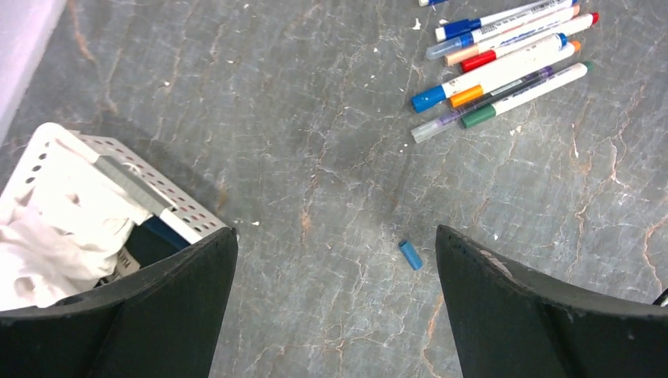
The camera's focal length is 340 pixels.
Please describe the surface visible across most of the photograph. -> It is a grey, worn-looking flat surface with cracks and lighter blotches.
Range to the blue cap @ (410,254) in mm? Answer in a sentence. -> The range from the camera to the blue cap @ (410,254) is 355 mm.
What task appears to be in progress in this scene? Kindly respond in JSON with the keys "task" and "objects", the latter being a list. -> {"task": "collecting or arranging markers with a gripper", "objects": ["markers", "small blue cap"]}
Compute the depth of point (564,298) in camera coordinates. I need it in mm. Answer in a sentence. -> In this image, the depth of point (564,298) is roughly 72 mm.
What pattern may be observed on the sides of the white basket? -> The sides of the basket have a regular pattern of small holes.
